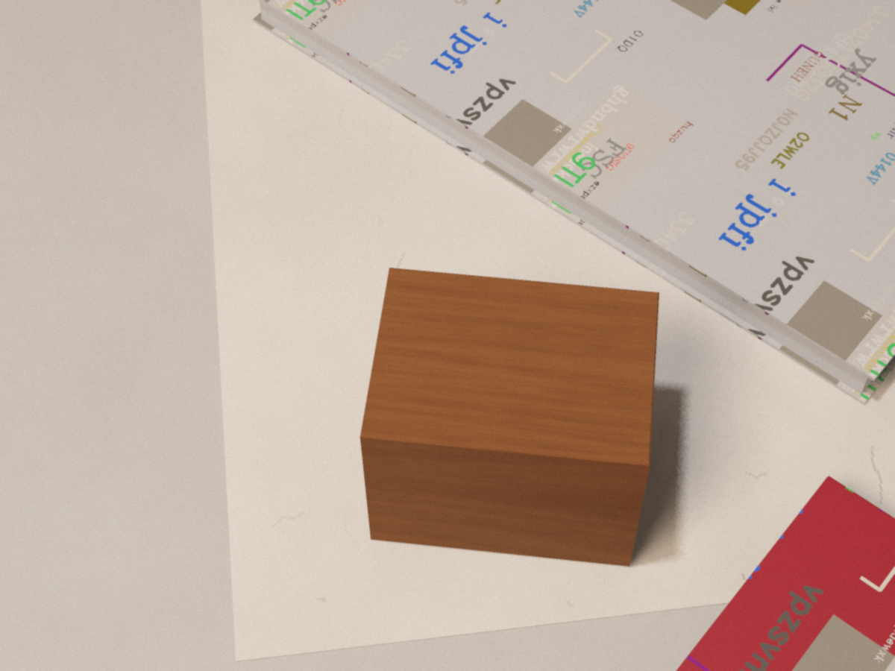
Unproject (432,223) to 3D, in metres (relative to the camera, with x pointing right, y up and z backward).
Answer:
(-0.004, 0.028, -0.399)

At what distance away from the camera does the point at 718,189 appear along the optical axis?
390 mm

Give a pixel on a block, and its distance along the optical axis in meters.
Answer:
(510, 415), 0.315 meters

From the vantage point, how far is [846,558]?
1.091 ft

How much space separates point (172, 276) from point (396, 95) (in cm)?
7.7

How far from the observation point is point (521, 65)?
41.4 centimetres

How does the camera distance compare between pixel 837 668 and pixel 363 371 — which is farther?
pixel 363 371

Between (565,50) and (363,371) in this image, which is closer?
(363,371)

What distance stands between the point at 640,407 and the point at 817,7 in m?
0.161

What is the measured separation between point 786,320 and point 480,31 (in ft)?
0.380

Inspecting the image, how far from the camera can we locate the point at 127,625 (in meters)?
0.340

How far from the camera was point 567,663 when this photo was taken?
33.5 centimetres

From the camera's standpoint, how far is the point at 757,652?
32.1cm

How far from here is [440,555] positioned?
0.348 meters

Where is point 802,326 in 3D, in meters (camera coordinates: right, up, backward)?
(0.082, 0.002, -0.367)

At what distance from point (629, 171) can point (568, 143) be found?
1.7cm

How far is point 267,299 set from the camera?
0.387 metres

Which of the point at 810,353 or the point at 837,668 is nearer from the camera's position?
the point at 837,668
